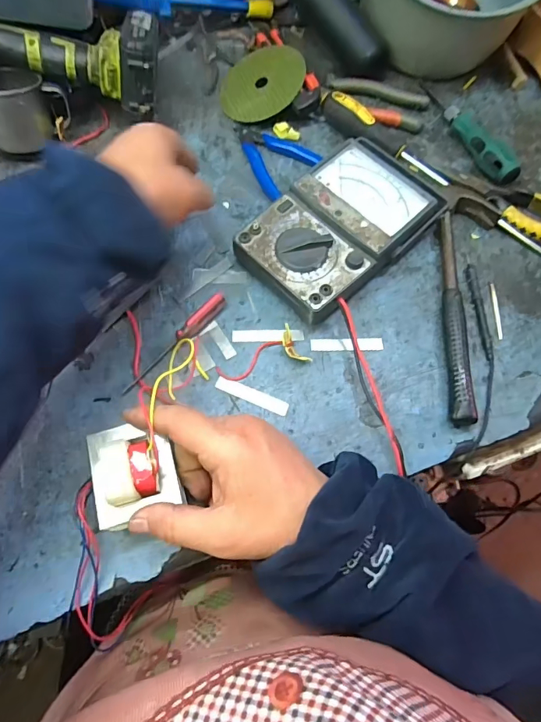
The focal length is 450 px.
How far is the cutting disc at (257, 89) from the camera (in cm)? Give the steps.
Edges: (221, 84), (303, 84)
Real size across the view ≈ 9.4 cm
Apparent size = 303 - 221 = 82 px
Depth = focal length × real size / apparent size = 450 × 9.4 / 82 = 51.6 cm
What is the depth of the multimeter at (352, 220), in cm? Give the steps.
Edges: (269, 287), (404, 169)
Real size across the view ≈ 17.2 cm
Apparent size = √((404 - 269)² + (287 - 169)²) = 179 px
Depth = focal length × real size / apparent size = 450 × 17.2 / 179 = 43.2 cm
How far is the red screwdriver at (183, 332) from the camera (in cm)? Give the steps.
Edges: (123, 393), (224, 296)
Real size across the view ≈ 12.5 cm
Apparent size = √((224 - 123)² + (393 - 296)²) = 140 px
Depth = focal length × real size / apparent size = 450 × 12.5 / 140 = 40.2 cm
